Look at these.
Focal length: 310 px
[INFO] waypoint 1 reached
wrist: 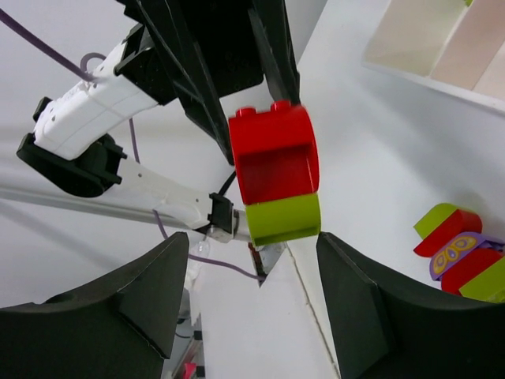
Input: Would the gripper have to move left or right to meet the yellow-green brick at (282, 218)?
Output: right
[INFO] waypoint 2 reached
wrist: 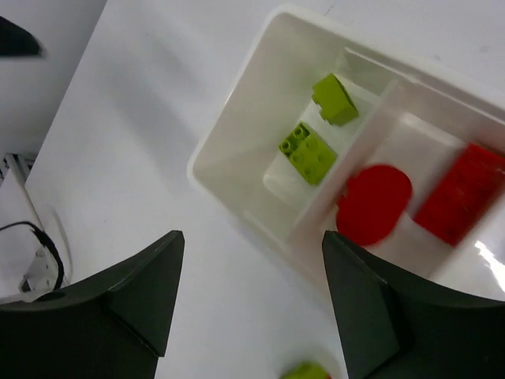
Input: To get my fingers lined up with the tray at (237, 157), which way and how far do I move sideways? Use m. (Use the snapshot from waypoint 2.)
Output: left 0.014 m
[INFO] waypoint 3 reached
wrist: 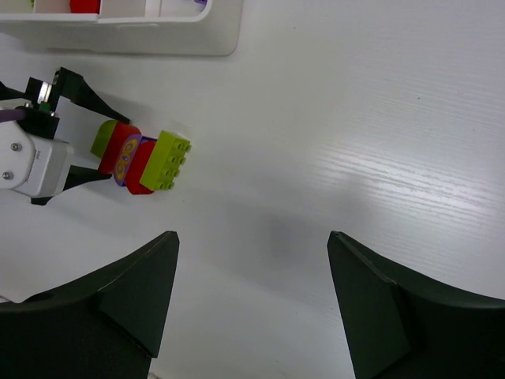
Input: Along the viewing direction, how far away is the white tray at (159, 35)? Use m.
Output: 0.293 m
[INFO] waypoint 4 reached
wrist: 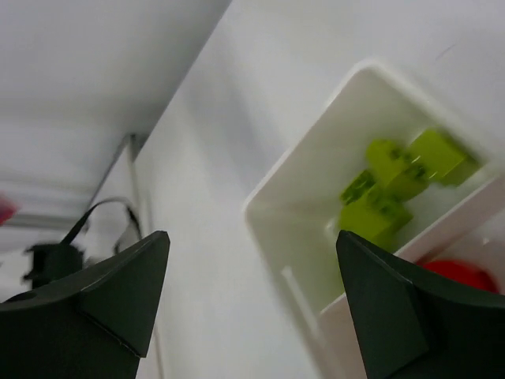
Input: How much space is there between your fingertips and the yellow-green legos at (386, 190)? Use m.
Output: 0.105 m
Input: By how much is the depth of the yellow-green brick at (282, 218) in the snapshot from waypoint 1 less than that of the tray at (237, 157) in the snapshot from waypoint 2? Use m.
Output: 0.141 m
